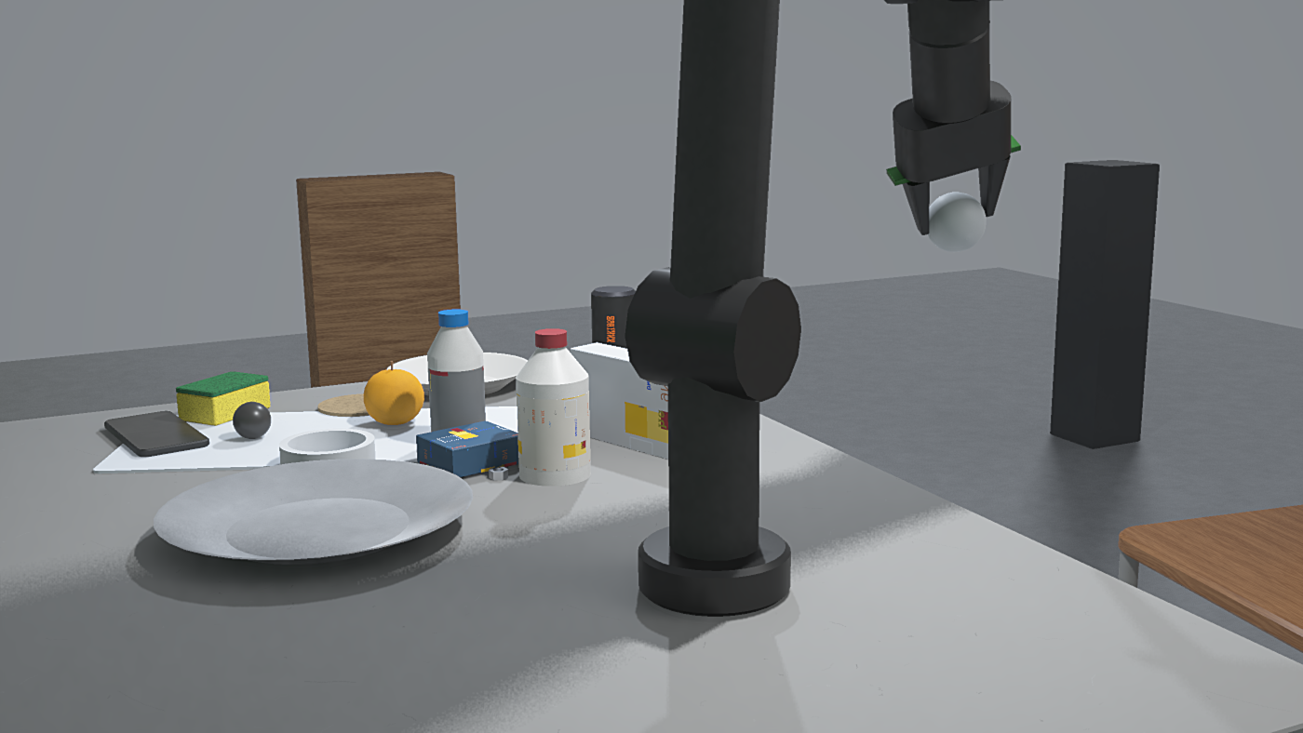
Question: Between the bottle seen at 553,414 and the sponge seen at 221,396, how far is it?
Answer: Approximately 1.5 feet.

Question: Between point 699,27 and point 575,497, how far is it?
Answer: Approximately 1.6 feet.

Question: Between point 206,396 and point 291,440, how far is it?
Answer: Approximately 0.6 feet.

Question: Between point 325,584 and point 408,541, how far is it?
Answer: Approximately 0.3 feet.

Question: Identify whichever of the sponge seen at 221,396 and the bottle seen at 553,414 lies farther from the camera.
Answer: The sponge.

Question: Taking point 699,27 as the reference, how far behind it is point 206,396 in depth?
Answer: Approximately 1.8 feet.

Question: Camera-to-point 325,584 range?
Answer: Approximately 3.4 feet.

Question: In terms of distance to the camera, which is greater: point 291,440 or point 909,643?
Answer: Point 291,440.

